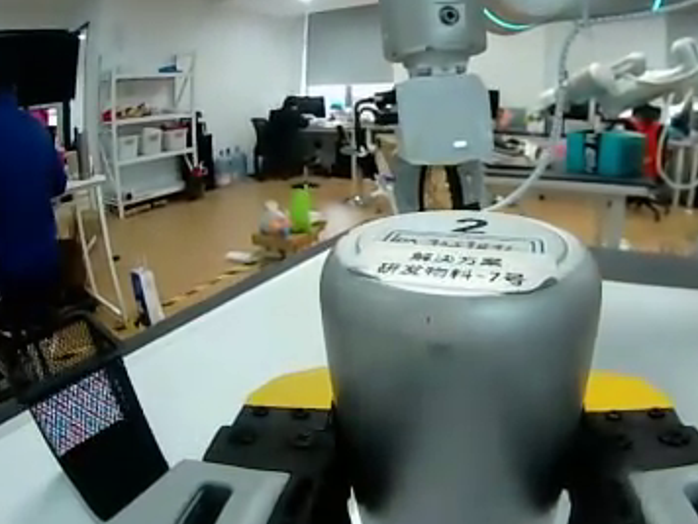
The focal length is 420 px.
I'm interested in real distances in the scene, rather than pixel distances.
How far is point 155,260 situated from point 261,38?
3.768 m

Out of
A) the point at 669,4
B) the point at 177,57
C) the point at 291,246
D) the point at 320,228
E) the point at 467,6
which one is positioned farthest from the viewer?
the point at 177,57

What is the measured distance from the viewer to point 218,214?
396.0cm

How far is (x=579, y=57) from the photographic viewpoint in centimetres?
387.8

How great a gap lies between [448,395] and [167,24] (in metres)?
5.414

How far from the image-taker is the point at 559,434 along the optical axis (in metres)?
0.074

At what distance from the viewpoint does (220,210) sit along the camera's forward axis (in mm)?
4063

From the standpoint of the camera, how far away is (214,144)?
5109 mm

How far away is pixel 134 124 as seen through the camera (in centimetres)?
416.6

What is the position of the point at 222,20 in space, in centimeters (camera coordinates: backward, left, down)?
(-461.6, 186.0, -296.6)

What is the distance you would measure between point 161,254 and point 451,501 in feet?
10.645

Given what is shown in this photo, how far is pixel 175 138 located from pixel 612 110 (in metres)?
4.604

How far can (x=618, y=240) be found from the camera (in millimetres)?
1240

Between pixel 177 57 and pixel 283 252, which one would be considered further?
pixel 177 57

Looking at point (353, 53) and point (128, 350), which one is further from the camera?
point (353, 53)

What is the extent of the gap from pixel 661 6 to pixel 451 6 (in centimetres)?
32.2

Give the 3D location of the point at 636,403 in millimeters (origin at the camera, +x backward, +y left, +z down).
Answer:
(-79, -65, 38)

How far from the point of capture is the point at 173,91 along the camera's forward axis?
4.523 m

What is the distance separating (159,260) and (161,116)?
2.308 metres

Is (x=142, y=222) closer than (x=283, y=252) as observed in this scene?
No

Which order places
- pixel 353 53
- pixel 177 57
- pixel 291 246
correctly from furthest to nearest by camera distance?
pixel 353 53
pixel 177 57
pixel 291 246

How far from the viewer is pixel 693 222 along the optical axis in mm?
2779

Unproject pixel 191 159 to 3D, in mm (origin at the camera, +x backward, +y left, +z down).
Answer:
(-4760, 1997, -1138)
